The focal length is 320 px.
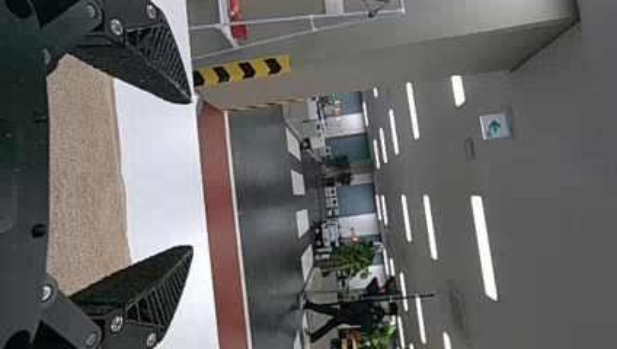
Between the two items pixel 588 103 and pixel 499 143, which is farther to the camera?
pixel 499 143

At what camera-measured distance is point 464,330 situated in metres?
5.019

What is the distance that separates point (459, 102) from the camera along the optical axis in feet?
13.296

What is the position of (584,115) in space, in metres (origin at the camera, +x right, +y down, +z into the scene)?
(1.808, -0.385, 2.089)

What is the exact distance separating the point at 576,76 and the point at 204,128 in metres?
2.825

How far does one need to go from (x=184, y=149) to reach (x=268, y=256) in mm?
4008

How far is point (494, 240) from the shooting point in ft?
11.969

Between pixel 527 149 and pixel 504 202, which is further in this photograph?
pixel 504 202

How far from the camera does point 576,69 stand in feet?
6.897

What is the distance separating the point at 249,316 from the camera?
3.326 m

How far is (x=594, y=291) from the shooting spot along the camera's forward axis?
2211 mm

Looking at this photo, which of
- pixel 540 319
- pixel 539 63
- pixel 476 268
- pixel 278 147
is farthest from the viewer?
pixel 278 147

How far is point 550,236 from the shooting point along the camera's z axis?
8.551ft

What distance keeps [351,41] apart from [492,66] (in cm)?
136.8

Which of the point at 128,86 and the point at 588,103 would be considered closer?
the point at 128,86

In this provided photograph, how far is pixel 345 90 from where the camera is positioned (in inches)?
113.46

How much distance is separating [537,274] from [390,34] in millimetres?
2527

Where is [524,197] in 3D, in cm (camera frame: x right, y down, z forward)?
(196.9, 22.3, 292.0)

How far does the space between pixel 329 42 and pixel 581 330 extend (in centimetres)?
287.3

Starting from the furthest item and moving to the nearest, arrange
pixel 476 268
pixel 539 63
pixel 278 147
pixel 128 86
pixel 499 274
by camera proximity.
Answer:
pixel 278 147, pixel 476 268, pixel 499 274, pixel 539 63, pixel 128 86

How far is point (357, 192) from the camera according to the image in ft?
35.941

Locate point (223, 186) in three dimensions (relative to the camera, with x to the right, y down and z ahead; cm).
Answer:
(-87.7, 13.4, 308.3)

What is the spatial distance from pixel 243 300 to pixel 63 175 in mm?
3221
